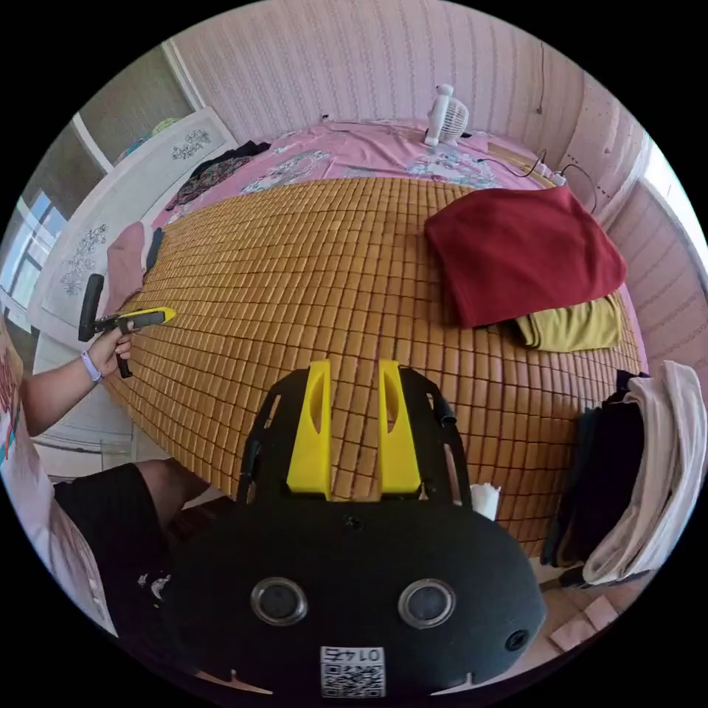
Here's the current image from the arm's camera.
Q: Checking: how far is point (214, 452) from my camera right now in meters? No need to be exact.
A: roughly 0.28m
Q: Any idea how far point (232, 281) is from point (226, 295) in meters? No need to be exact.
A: roughly 0.04m
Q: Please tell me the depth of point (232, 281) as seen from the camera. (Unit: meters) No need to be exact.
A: roughly 0.39m
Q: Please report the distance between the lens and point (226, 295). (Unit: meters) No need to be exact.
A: roughly 0.37m
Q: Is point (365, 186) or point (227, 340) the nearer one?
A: point (227, 340)
